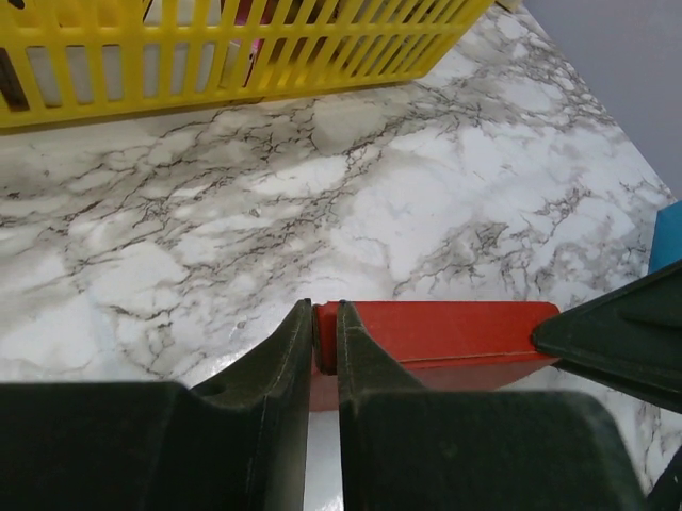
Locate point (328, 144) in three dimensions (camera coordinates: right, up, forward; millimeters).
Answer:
(-11, 83, 299)

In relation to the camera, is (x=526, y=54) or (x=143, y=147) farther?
(x=526, y=54)

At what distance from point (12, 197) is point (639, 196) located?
21.56 inches

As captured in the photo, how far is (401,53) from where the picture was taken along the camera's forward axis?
0.309 m

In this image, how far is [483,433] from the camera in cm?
3.2

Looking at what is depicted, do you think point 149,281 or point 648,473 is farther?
point 648,473

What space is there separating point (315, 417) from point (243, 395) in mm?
154

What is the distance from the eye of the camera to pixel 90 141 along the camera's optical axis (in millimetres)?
228

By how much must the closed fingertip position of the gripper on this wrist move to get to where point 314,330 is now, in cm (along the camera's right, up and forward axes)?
(-0.4, -0.6, -0.3)

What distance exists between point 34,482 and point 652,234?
0.525 metres

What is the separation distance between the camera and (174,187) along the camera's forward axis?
23.6 centimetres

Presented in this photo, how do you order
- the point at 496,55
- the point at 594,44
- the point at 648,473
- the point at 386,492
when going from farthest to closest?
1. the point at 594,44
2. the point at 496,55
3. the point at 648,473
4. the point at 386,492

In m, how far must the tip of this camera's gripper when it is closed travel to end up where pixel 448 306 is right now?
0.058

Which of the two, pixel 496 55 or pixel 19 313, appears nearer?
pixel 19 313

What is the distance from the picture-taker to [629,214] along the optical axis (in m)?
0.425

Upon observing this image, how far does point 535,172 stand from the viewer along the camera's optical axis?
0.390 meters

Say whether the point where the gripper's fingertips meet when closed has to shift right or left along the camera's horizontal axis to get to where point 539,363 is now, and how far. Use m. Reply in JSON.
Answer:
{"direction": "right", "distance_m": 0.094}

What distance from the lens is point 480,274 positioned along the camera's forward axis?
0.303 meters

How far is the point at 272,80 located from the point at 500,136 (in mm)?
231

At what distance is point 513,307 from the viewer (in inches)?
7.46

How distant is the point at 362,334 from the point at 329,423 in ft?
0.401

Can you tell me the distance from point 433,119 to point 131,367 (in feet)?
0.981

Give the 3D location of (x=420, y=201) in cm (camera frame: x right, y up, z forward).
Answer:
(5.7, 4.4, 31.1)

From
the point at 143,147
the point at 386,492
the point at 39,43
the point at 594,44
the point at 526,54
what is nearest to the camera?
the point at 386,492

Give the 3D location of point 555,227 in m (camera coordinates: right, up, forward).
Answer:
(0.186, 0.029, 0.365)

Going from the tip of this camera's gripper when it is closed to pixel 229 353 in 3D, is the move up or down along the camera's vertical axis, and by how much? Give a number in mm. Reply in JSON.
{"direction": "down", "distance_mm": 28}

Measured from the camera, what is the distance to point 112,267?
8.07 inches
